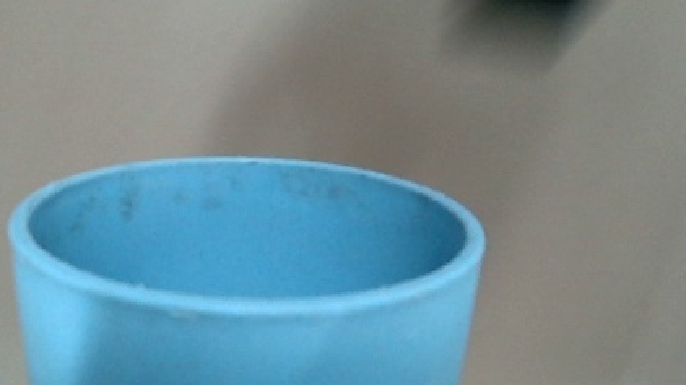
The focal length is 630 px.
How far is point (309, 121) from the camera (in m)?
0.526
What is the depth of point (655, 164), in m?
0.559
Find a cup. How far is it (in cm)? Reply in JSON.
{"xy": [247, 325], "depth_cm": 9.2}
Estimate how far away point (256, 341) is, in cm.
9.3
